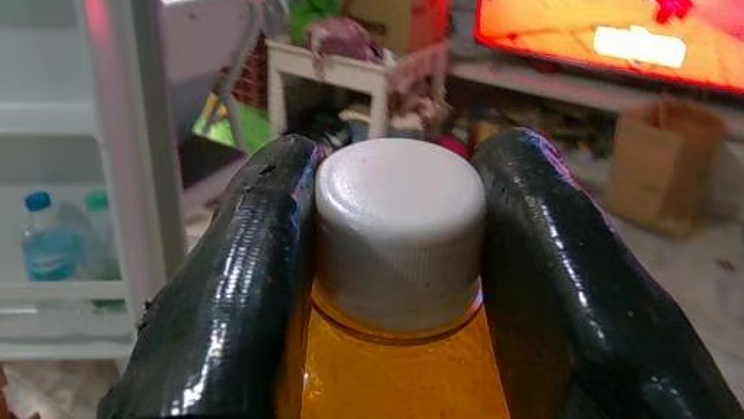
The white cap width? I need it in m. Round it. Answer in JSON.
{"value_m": 0.02}
